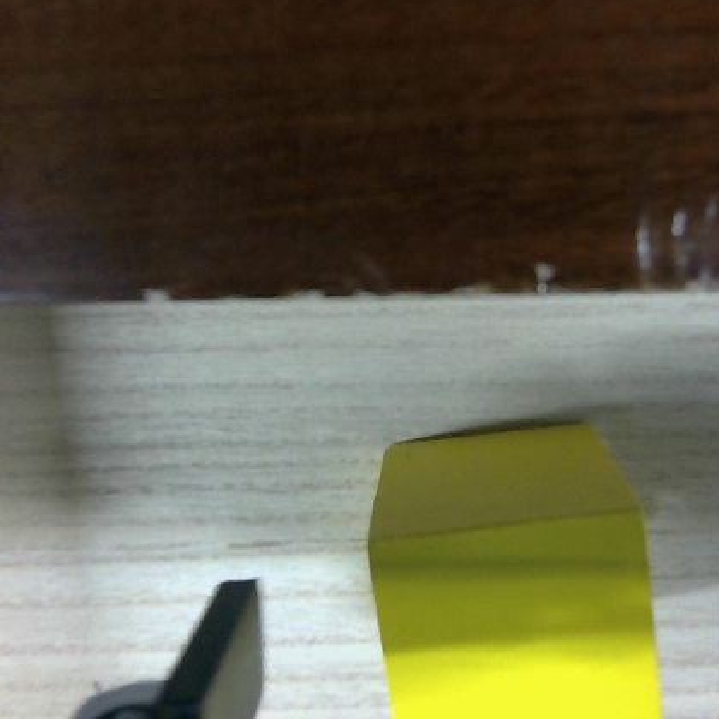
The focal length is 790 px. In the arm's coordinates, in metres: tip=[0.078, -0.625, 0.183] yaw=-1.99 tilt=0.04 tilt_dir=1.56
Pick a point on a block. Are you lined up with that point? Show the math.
Block: at (511, 584)
Going straight down, the gripper lands at: (490, 595)
Gap right in the picture ≈ 0.003 m
Gap up in the picture ≈ 0.016 m
Picture right, in the arm's axes = (cos(yaw), sin(yaw)) = (cos(-1.99), sin(-1.99)) = (-0.407, -0.913)
Picture up, in the arm's axes = (-sin(yaw), cos(yaw)) = (0.913, -0.407)
Move = gap right × picture right + gap up × picture up = 0.003 × (-0.407, -0.913) + 0.016 × (0.913, -0.407) = (0.013, -0.009) m
New position = tip + move = (0.078, -0.625) + (0.013, -0.009) = (0.091, -0.634) m
Length of the move = √(0.013² + (-0.009)²) = 0.016 m
Lined up (within 0.02 m)? 0.016 < 0.02, so yes
